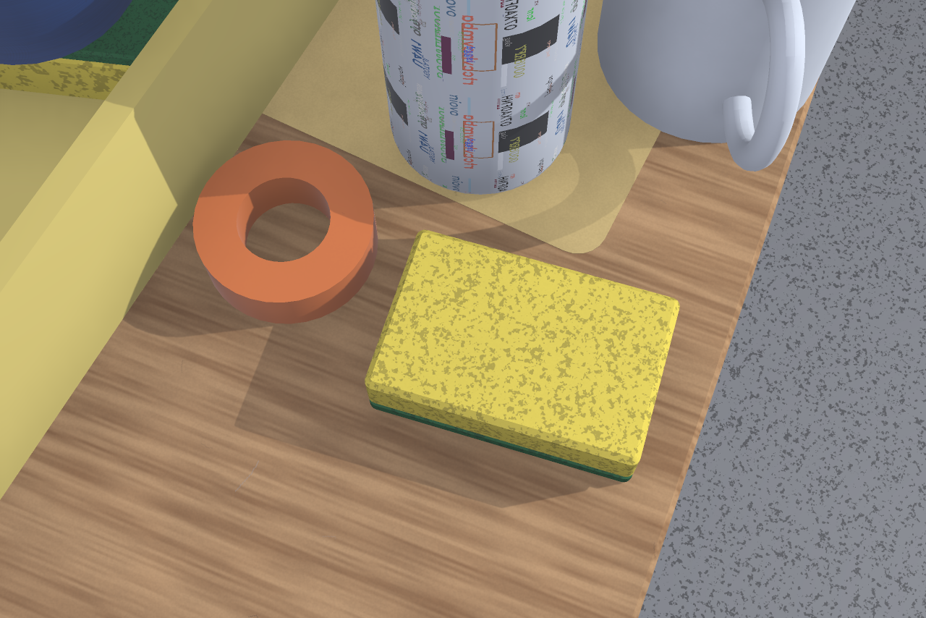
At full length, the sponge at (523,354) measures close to four inches.
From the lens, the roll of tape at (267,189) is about sixteen inches away.
